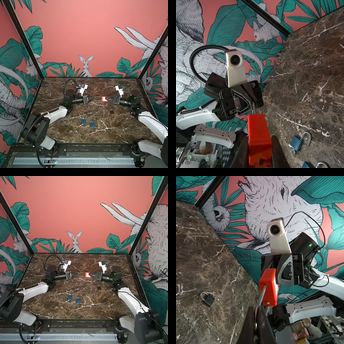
Operator: What's the depth to point (297, 258)?
1. 5.6 centimetres
2. 11.2 centimetres
3. 22.4 centimetres
Robot: 3
Operator: which one closer to camera, the black padlock near (208, 299) or point (202, 325)?
1. the black padlock near (208, 299)
2. point (202, 325)
Robot: 2
Operator: If I'm looking through this camera, how far away is point (226, 316)?
1. 20.5 centimetres
2. 60.7 centimetres
3. 35.3 centimetres
Robot: 3
Operator: How far away from the viewer does point (199, 263) sit?
1. 37.3 centimetres
2. 22.9 centimetres
3. 60.8 centimetres
4. 99.0 centimetres
Robot: 1
Operator: Work out how far point (236, 238) is from the camera's viewpoint.
1. 20.7 centimetres
2. 46.4 centimetres
3. 31.0 centimetres
4. 69.4 centimetres
Robot: 4
